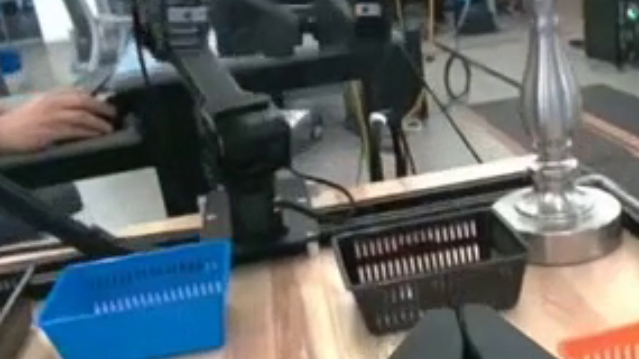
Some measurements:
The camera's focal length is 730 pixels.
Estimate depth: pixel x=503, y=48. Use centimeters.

515.7 cm.

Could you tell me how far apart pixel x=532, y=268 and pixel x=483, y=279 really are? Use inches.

4.5 in.

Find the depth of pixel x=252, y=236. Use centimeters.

86.8 cm.

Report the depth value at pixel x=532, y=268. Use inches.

29.2 in.

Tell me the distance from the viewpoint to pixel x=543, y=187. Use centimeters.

78.4 cm.

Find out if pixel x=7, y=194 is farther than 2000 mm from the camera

No.

